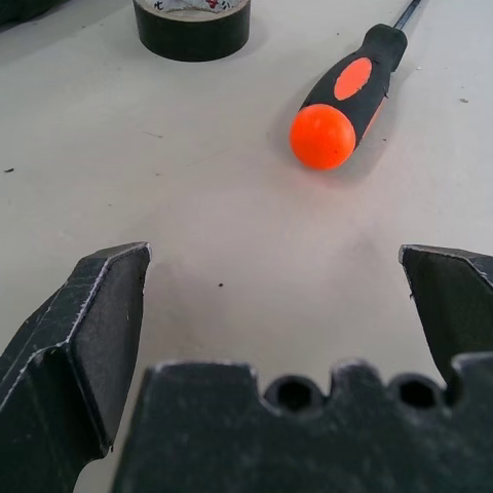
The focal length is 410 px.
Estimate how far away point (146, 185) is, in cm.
14.3
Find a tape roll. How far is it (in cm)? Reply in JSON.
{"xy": [190, 22], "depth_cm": 17.2}
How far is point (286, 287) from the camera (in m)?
0.12
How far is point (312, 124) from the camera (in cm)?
13.6
